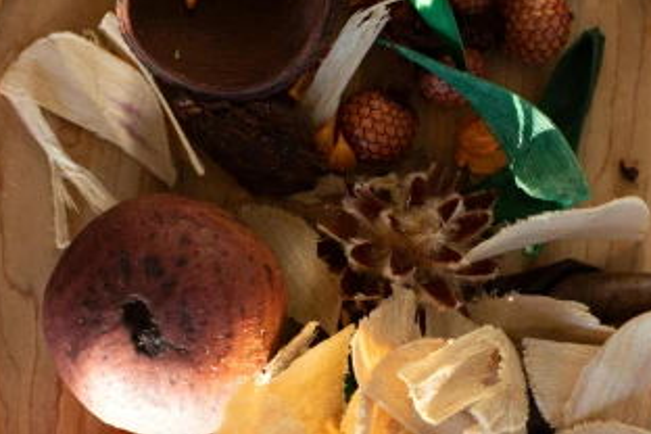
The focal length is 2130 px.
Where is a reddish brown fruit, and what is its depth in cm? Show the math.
Location: (161, 314)
Endpoints: (97, 418), (226, 211)
Span in pixels = √((226 - 97)² + (418 - 211)²) = 244 px
Real span ≈ 6.1 cm
Distance = focal length × real span / span in pixels = 2130 × 6.1 / 244 = 53.2 cm
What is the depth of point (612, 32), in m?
0.578
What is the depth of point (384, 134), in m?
0.558
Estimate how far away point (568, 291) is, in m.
0.560
